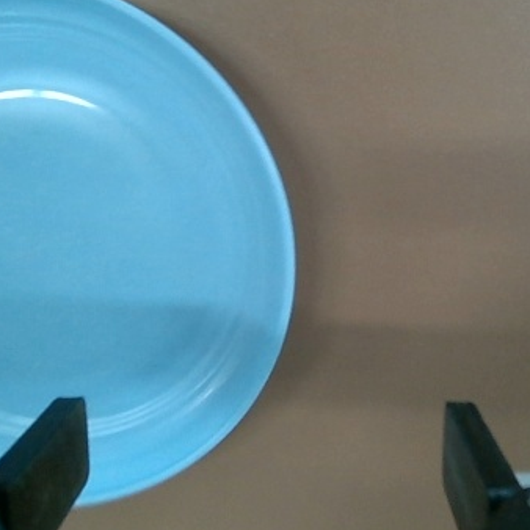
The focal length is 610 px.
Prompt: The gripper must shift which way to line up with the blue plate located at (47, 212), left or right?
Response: left

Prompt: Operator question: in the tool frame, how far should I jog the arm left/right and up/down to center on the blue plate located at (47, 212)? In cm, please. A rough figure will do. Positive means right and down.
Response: (-9, -4)

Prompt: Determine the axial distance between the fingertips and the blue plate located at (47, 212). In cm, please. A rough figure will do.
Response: 7

